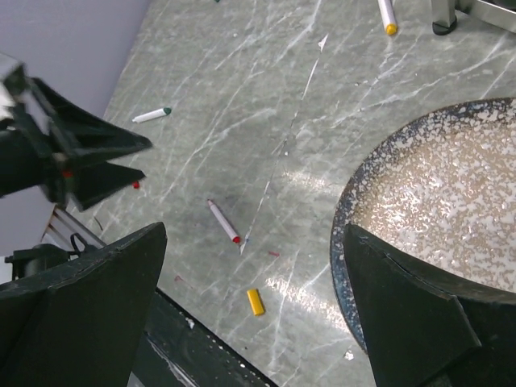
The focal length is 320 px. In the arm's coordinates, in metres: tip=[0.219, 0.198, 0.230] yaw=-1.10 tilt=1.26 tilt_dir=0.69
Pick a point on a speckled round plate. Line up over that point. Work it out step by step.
Speckled round plate: pixel (434, 191)
Going straight down, the gripper lands at: (381, 265)
Gap right in the image ≈ 0.060 m
Gap up in the image ≈ 0.066 m
Image right, in the arm's axes = (cos(yaw), sin(yaw)) = (cos(-1.10), sin(-1.10)) = (0.454, -0.891)
Image up, in the arm's axes = (-sin(yaw), cos(yaw)) = (0.891, 0.454)
Move = gap right * image right + gap up * image up = 0.060 * (0.454, -0.891) + 0.066 * (0.891, 0.454) = (0.086, -0.023) m
New position = tip + move = (0.219, 0.198) + (0.086, -0.023) = (0.305, 0.175) m
Distance to move = sqrt(0.086^2 + (-0.023)^2) = 0.089 m
Lined up already (within 0.02 m)? 0.089 >= 0.02, so no
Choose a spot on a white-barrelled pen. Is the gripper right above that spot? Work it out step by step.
White-barrelled pen: pixel (222, 221)
Going straight down, the gripper lands at: (381, 265)
Gap right in the image ≈ -0.208 m
Gap up in the image ≈ 0.070 m
Image right, in the arm's axes = (cos(yaw), sin(yaw)) = (cos(-1.10), sin(-1.10)) = (0.454, -0.891)
Image up, in the arm's axes = (-sin(yaw), cos(yaw)) = (0.891, 0.454)
Move = gap right * image right + gap up * image up = -0.208 * (0.454, -0.891) + 0.070 * (0.891, 0.454) = (-0.032, 0.217) m
New position = tip + move = (0.219, 0.198) + (-0.032, 0.217) = (0.187, 0.415) m
Distance to move = sqrt((-0.032)^2 + 0.217^2) = 0.219 m
Lined up (within 0.02 m)? 0.219 >= 0.02, so no
